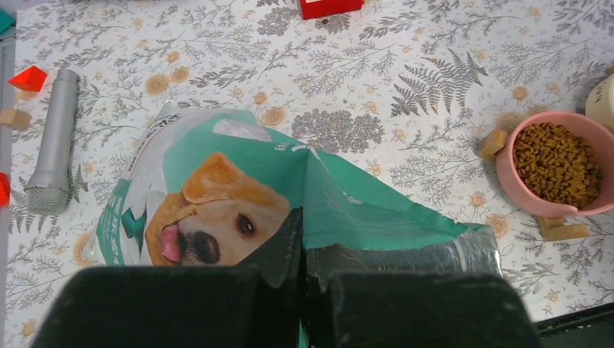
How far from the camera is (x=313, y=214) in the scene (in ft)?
0.428

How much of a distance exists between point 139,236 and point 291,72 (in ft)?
1.112

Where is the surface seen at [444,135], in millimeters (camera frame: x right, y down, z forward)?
(189, -59, 432)

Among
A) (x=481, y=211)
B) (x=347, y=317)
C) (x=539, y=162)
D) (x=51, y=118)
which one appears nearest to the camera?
(x=347, y=317)

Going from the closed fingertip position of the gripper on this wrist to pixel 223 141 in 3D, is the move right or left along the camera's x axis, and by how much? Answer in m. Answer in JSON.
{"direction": "left", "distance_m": 0.052}

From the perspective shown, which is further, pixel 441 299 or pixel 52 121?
pixel 52 121

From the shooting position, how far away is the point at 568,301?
0.360m

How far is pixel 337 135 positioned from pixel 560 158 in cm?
26.6

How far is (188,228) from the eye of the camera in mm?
203

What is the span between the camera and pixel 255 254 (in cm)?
9.0

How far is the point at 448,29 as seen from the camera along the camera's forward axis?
1.574 ft

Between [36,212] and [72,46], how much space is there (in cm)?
30.2

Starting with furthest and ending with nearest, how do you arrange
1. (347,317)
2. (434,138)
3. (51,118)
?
(51,118), (434,138), (347,317)

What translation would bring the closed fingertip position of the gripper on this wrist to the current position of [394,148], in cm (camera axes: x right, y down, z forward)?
(12.1, -5.9, 28.3)

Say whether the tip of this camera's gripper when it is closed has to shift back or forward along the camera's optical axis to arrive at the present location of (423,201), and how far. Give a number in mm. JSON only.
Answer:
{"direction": "forward", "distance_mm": 258}

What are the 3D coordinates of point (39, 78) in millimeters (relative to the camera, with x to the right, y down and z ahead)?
(-448, -164, 512)

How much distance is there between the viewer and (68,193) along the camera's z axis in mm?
443

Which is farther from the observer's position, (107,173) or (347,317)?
(107,173)

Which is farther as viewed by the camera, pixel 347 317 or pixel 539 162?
pixel 539 162

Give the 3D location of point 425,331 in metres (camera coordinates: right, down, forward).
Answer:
(0.011, 0.015, 0.030)

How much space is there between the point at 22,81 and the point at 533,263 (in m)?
0.786

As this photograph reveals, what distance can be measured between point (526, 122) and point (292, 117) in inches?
11.86

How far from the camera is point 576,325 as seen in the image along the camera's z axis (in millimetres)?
353

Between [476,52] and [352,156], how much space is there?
25.1cm

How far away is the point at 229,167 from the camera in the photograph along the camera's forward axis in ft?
0.629

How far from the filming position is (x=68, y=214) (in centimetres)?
44.8

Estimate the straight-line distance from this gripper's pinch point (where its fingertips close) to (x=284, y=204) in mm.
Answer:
28
